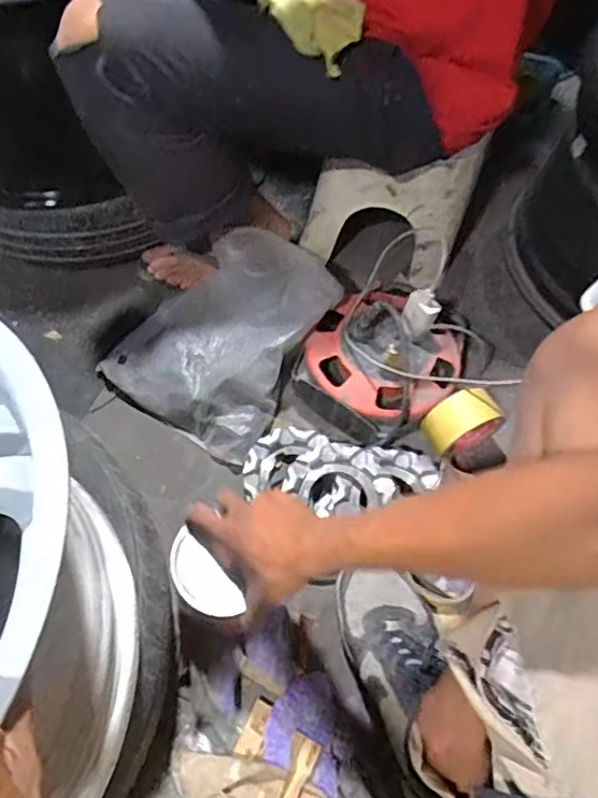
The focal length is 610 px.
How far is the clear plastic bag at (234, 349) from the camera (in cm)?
85.6
